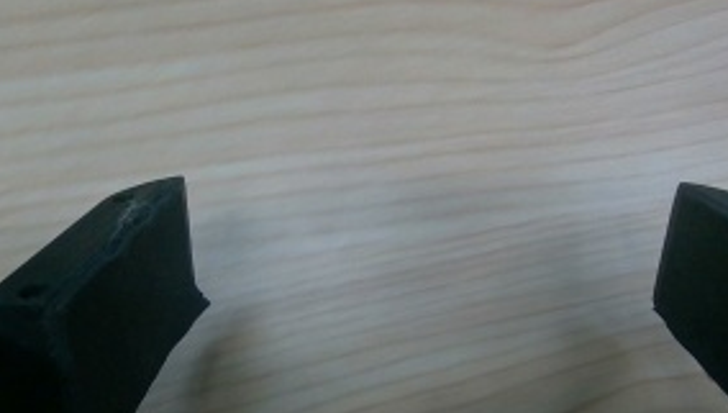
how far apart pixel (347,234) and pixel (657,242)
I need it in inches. 2.5 in.
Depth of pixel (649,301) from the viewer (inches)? 4.3 in.
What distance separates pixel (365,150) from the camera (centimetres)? 12.7 cm.
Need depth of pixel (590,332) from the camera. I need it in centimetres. 10.6 cm.
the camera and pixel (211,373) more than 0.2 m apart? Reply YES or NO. NO.
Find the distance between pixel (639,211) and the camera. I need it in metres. 0.118 m.
